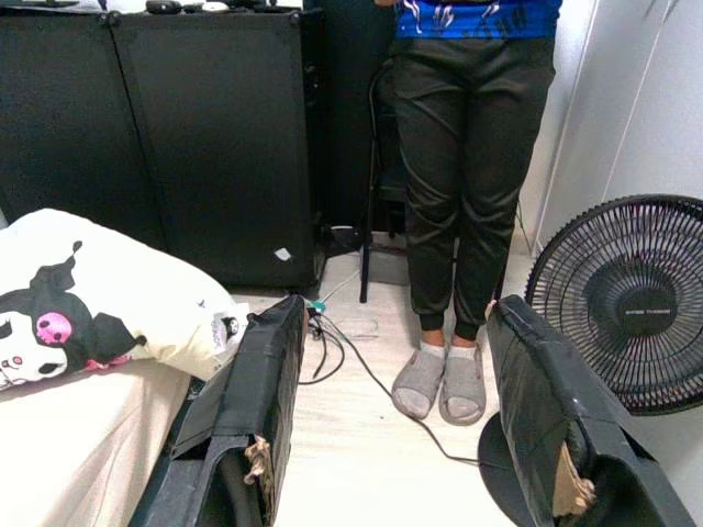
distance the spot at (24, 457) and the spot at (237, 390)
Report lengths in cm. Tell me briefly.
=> Between the spot at (24, 457) and the spot at (237, 390), the distance is 61.1 centimetres.
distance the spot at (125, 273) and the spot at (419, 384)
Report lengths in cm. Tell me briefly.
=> Between the spot at (125, 273) and the spot at (419, 384), the distance is 74.1 centimetres.
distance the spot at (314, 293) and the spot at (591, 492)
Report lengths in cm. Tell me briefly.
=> Between the spot at (314, 293) and the spot at (591, 492), the distance is 142.8 centimetres.
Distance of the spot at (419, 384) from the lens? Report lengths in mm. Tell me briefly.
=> The spot at (419, 384) appears at a camera distance of 1112 millimetres.
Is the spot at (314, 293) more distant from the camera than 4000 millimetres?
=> nope
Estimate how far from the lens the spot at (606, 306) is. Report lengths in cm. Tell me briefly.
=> The distance between the lens and the spot at (606, 306) is 70.0 centimetres.
